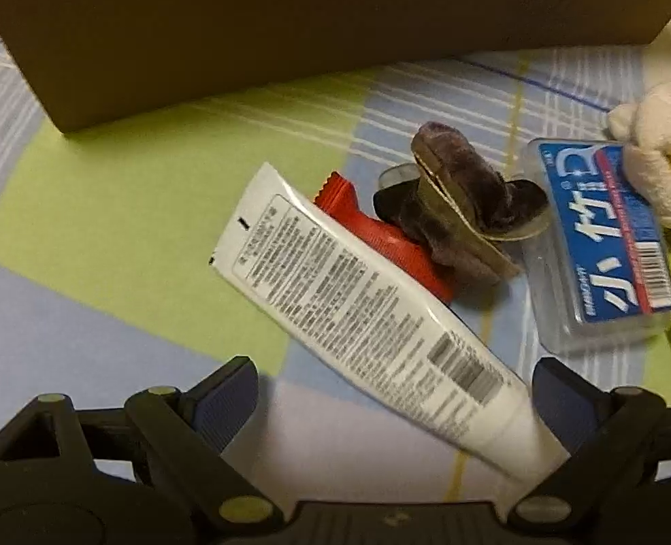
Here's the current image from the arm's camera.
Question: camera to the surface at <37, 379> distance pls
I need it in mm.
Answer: That's 169 mm.

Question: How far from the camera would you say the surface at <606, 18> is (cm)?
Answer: Somewhere near 21.8 cm.

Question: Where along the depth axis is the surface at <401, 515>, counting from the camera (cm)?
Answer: Close to 6.2 cm.

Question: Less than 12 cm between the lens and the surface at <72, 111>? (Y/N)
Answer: N

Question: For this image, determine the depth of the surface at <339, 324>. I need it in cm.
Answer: Estimated at 17.1 cm.

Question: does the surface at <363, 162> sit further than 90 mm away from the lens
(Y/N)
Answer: Y

